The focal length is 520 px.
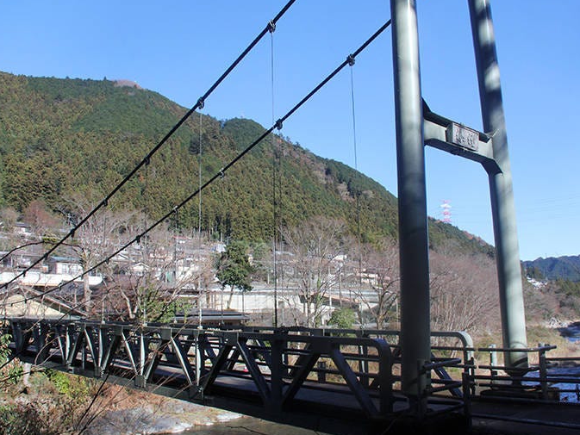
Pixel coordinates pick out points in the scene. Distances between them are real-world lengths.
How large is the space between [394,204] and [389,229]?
71.9 feet

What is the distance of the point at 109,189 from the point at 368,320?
102 feet

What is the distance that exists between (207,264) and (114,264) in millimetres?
4091

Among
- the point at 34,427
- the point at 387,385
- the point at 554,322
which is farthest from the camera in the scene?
the point at 554,322

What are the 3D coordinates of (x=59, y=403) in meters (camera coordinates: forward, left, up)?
(6.55, 2.93, -2.37)

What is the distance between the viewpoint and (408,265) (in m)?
4.24

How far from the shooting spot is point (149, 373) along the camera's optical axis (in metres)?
7.10

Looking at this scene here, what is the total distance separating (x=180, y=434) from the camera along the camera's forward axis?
14.9 metres

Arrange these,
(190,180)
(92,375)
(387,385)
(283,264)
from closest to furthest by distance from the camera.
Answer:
(387,385) → (92,375) → (283,264) → (190,180)

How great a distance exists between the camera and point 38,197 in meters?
50.9

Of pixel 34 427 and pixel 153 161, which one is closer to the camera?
pixel 34 427

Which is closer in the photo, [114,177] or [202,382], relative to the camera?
[202,382]

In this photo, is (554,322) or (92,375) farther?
(554,322)

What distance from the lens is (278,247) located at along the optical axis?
32.4m

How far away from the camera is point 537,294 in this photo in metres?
36.9

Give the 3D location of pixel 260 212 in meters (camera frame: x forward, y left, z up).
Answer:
(52.26, 2.96, 0.52)

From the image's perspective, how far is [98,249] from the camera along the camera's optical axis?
2209cm

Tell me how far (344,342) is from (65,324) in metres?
6.92

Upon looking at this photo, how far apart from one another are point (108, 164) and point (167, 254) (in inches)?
1596

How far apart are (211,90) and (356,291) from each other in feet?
68.0

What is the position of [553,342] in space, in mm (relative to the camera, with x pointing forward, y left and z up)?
(25001, -12697, -6021)

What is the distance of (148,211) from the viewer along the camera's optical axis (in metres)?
40.7

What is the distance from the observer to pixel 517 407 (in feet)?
17.1
